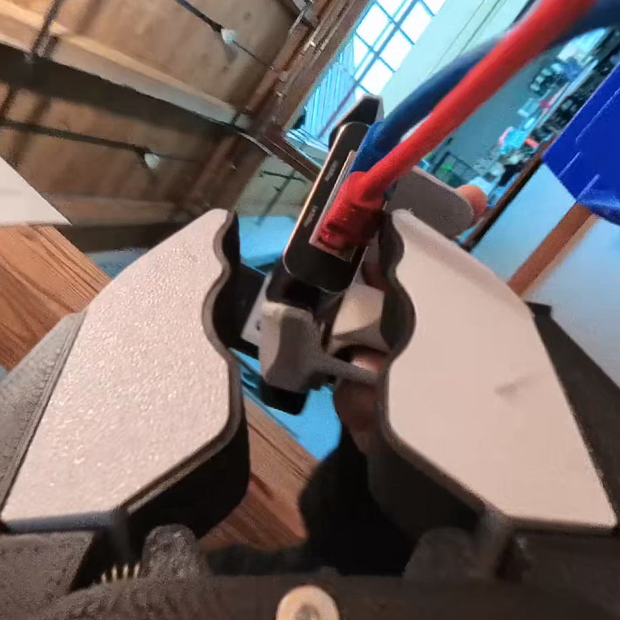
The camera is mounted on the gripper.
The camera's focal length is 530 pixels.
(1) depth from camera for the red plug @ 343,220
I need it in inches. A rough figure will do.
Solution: ~6 in
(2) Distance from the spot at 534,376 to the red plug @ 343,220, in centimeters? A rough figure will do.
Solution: ~8 cm
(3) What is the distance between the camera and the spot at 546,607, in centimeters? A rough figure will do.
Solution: ~6 cm
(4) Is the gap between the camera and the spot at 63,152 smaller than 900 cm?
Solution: yes
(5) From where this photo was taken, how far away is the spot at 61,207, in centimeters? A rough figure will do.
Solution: ~412 cm
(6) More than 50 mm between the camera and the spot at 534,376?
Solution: yes
